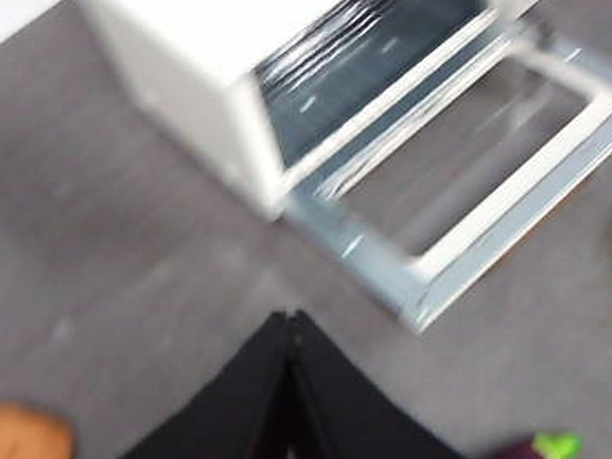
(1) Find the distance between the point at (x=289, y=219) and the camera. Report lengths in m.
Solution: ~0.650 m
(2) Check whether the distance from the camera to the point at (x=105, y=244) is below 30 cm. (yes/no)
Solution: no
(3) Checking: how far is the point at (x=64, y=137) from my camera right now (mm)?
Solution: ~735 mm
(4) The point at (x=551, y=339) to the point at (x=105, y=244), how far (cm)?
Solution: ~37.4 cm
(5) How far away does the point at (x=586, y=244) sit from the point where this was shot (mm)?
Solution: ~601 mm
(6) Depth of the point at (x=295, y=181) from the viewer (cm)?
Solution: ~61.4 cm
